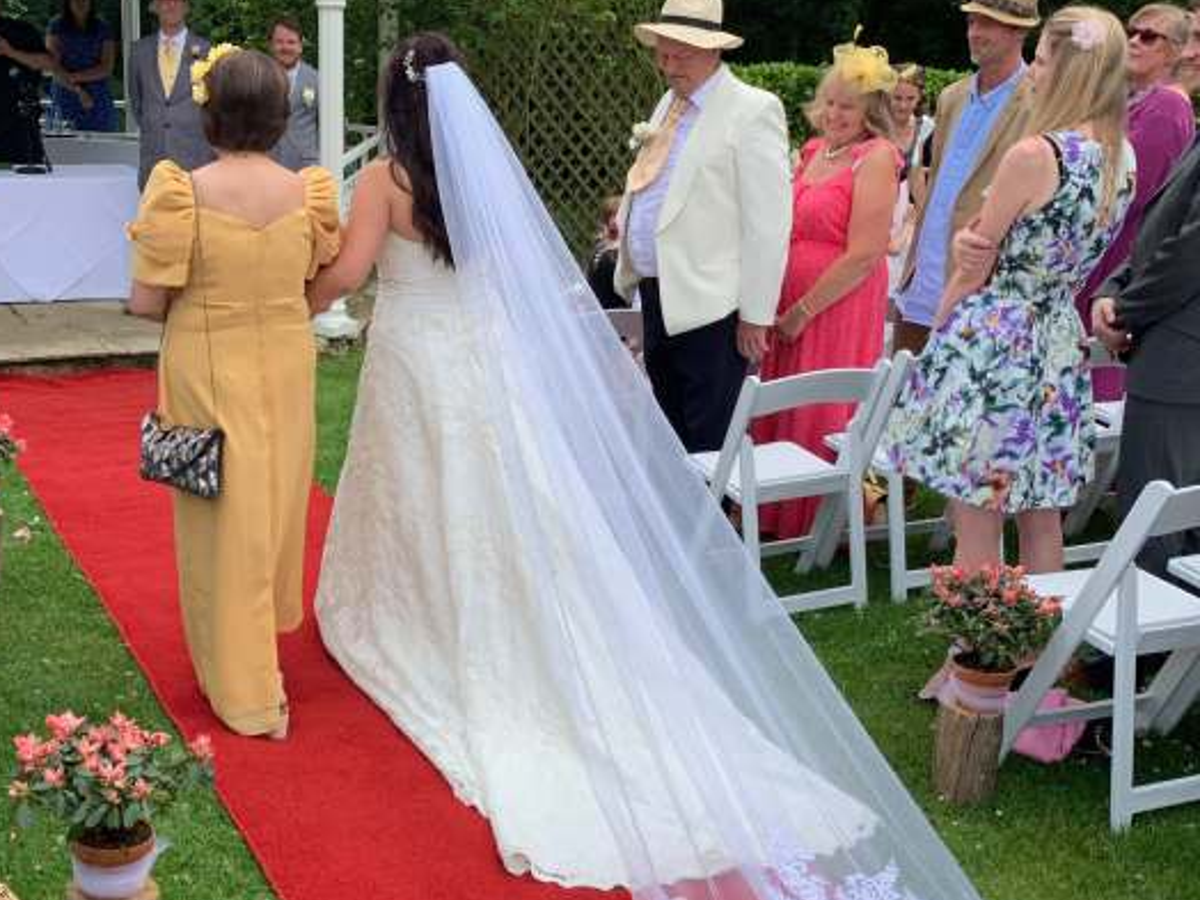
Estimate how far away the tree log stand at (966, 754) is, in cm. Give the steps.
Opposite edges: (966, 706), (955, 807)
Physical size ≈ 28.0 cm
Apparent size = √((966 − 955)² + (807 − 706)²) = 102 px
Focal length ≈ 1570 px
Depth = focal length × physical size / apparent size = 1570 × 28.0 / 102 = 431.0 cm
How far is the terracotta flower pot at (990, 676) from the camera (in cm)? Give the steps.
Opposite edges: (951, 667), (1020, 679)
Physical size ≈ 18.8 cm
Apparent size = √((1020 − 951)² + (679 − 667)²) = 70 px
Depth = focal length × physical size / apparent size = 1570 × 18.8 / 70 = 421.7 cm
